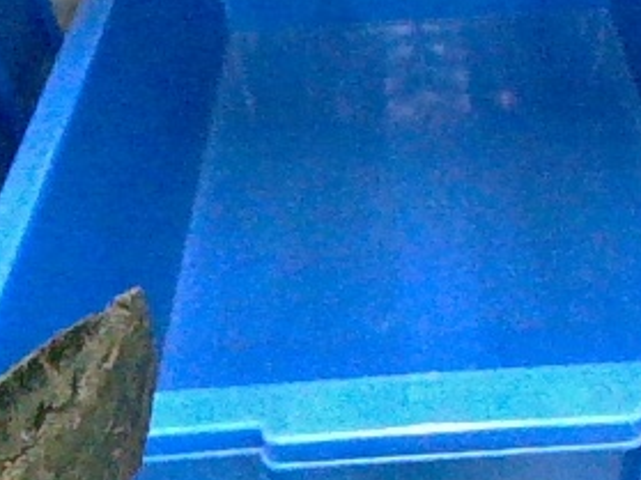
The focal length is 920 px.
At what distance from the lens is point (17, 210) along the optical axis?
38.6 centimetres

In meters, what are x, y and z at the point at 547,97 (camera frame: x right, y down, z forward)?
(0.170, -0.106, 0.665)

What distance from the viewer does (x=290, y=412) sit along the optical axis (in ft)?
1.009

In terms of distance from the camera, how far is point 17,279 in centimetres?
36.9

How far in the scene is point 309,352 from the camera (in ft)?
1.752

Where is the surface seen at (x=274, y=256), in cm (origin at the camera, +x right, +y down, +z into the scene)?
(-2.7, 0.9, 58.9)

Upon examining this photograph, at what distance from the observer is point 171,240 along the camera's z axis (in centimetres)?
57.6

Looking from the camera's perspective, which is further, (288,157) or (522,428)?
(288,157)

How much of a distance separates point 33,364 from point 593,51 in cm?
67.2

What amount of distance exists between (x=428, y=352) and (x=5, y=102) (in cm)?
33.1

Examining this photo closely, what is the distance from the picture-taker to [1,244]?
1.228 feet

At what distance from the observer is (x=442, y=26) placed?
74.7 cm

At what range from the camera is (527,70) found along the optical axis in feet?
2.273

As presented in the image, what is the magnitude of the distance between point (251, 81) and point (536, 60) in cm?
22.5

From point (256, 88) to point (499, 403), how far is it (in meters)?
0.467

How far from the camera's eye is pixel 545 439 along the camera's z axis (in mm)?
294

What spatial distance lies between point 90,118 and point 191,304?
0.154 meters

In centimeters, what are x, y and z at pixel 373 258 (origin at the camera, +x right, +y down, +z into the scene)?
(3.4, 1.1, 57.8)

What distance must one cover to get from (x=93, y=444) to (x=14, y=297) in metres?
0.291
